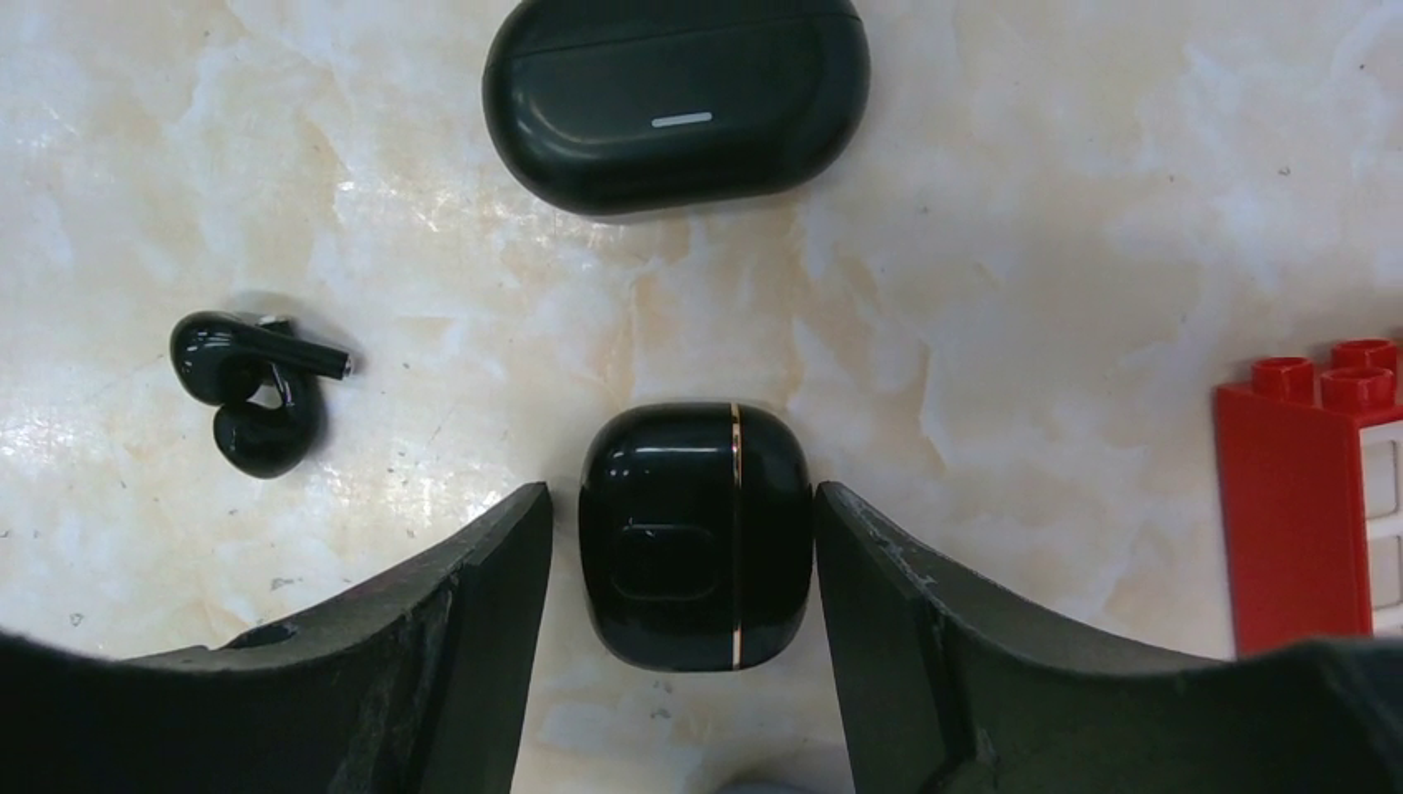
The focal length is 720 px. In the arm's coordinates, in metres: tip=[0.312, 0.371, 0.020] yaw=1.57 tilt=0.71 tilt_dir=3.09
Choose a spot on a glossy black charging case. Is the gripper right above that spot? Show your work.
Glossy black charging case: at (694, 488)
Spot straight below the gripper: (682, 500)
Gap right in the image ≈ 0.002 m
Gap up in the image ≈ 0.008 m
Image right, in the arm's axes = (cos(yaw), sin(yaw)) = (cos(1.57), sin(1.57)) = (0.001, 1.000)
Image up, in the arm's axes = (-sin(yaw), cos(yaw)) = (-1.000, 0.001)
Move = gap right * image right + gap up * image up = 0.002 * (0.001, 1.000) + 0.008 * (-1.000, 0.001) = (-0.008, 0.002) m
New position = tip + move = (0.312, 0.371) + (-0.008, 0.002) = (0.304, 0.373) m
Distance to move = sqrt((-0.008)^2 + 0.002^2) = 0.008 m
Lined up (within 0.02 m)? 0.008 < 0.02, so yes
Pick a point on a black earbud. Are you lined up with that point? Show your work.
Black earbud: at (235, 354)
Spot straight below the gripper: (682, 500)
Gap right in the image ≈ -0.085 m
Gap up in the image ≈ 0.031 m
Image right, in the arm's axes = (cos(yaw), sin(yaw)) = (cos(1.57), sin(1.57)) = (0.001, 1.000)
Image up, in the arm's axes = (-sin(yaw), cos(yaw)) = (-1.000, 0.001)
Move = gap right * image right + gap up * image up = -0.085 * (0.001, 1.000) + 0.031 * (-1.000, 0.001) = (-0.031, -0.085) m
New position = tip + move = (0.312, 0.371) + (-0.031, -0.085) = (0.281, 0.286) m
Distance to move = sqrt((-0.031)^2 + (-0.085)^2) = 0.090 m
Lined up (within 0.02 m)? 0.090 >= 0.02, so no
